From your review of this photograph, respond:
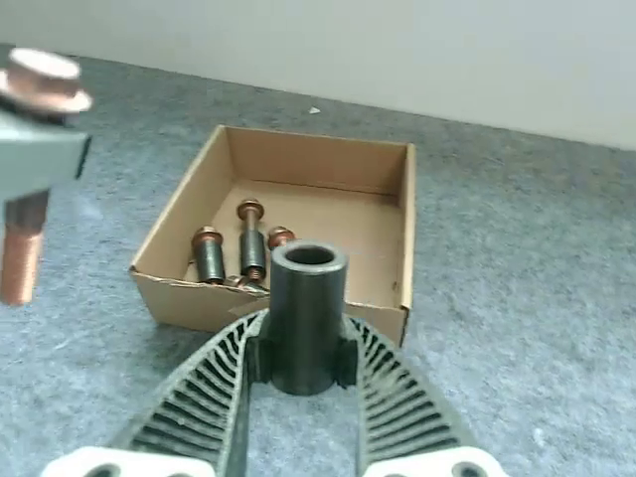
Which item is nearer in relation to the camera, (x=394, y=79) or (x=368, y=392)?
(x=368, y=392)

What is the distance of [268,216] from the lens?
34.6 centimetres

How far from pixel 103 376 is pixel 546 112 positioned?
41.4 centimetres

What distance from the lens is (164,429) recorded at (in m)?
0.081

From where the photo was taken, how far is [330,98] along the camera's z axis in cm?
47.9

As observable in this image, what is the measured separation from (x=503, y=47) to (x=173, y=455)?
1.353ft

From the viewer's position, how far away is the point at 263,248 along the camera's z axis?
30.6cm

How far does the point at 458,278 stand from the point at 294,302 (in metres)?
0.227

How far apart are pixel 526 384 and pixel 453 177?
0.190 metres

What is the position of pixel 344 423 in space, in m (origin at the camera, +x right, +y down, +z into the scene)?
(0.008, 0.097, 0.235)

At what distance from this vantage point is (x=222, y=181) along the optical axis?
0.343 metres

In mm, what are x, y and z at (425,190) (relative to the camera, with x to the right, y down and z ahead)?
(80, -40, 374)

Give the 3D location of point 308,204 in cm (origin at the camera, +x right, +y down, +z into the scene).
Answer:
(-1.7, -2.7, 35.6)

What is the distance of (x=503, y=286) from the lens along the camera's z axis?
0.301 metres

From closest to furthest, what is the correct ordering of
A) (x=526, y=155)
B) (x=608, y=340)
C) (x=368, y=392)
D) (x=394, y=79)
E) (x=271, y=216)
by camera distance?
1. (x=368, y=392)
2. (x=608, y=340)
3. (x=271, y=216)
4. (x=526, y=155)
5. (x=394, y=79)

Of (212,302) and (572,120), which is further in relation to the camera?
(572,120)

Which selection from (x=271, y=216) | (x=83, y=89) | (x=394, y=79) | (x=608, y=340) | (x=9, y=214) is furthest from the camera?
(x=83, y=89)

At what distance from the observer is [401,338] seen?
0.251m

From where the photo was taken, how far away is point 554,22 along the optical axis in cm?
36.3

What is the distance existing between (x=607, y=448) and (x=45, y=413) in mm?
293

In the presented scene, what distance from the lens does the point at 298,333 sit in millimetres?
103

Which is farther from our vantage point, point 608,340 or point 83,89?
point 83,89

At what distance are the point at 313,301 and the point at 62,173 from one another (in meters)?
0.069
